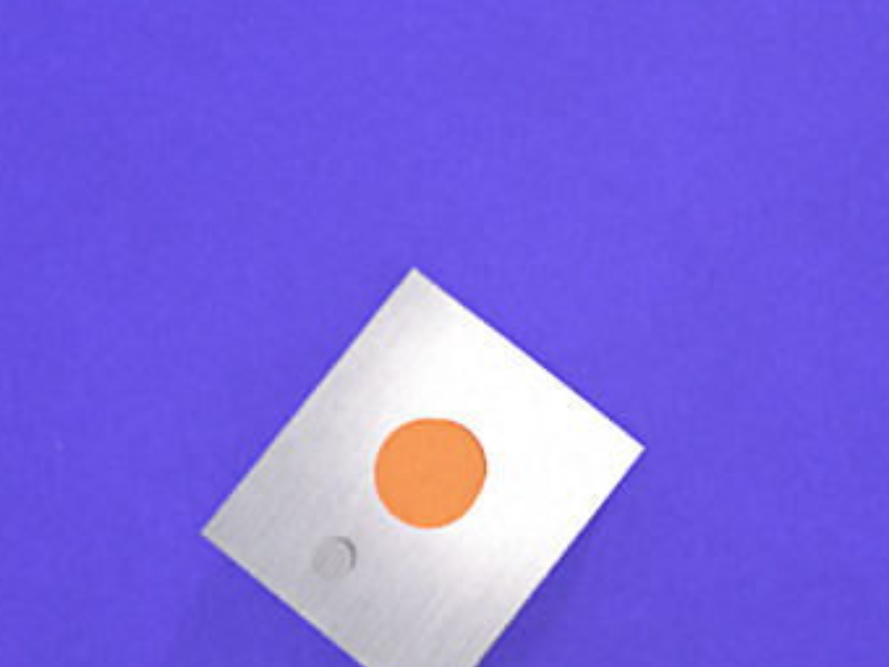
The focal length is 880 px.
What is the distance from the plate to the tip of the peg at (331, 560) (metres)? Approx. 0.006 m
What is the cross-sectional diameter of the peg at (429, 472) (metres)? Approx. 0.028 m
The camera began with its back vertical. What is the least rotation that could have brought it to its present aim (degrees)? Approx. 82 degrees
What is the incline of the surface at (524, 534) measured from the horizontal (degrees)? Approx. 0 degrees
